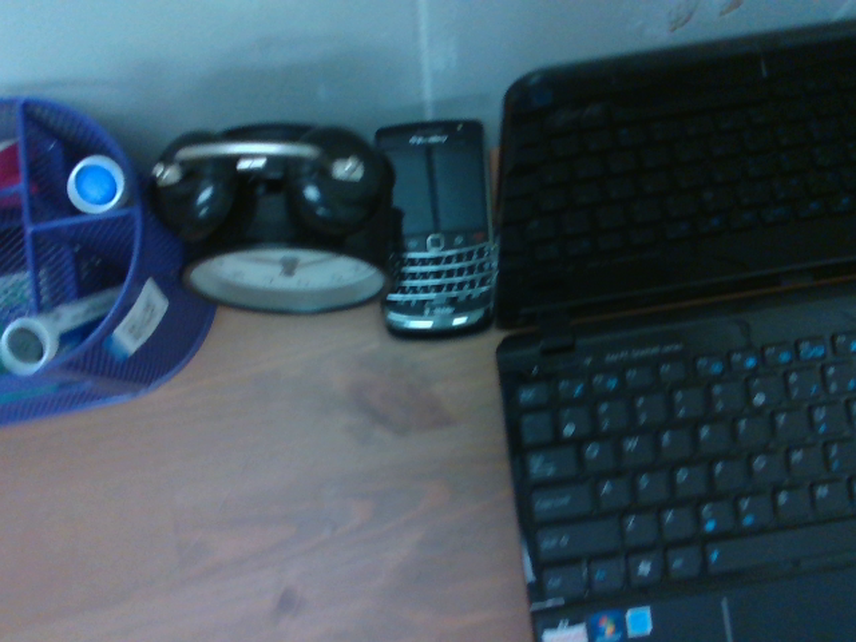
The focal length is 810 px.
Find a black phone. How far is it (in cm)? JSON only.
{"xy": [436, 224], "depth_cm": 40.4}
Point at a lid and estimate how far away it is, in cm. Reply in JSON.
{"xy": [681, 174], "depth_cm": 40.4}
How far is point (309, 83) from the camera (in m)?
0.400
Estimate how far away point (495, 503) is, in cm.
41.0
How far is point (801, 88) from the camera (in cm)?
40.9
